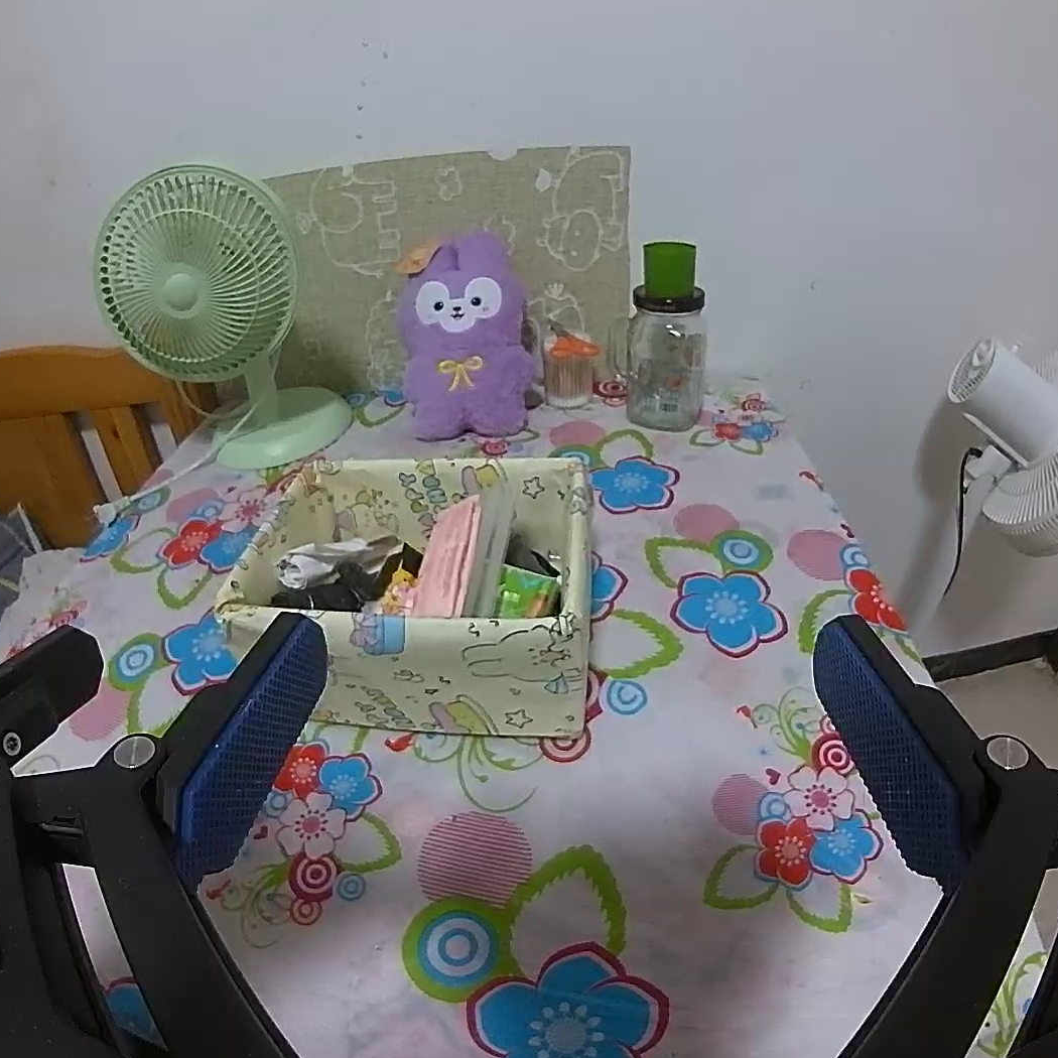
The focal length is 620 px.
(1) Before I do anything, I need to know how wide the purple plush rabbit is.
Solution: 123 mm.
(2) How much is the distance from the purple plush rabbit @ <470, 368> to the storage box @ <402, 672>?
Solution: 373 mm.
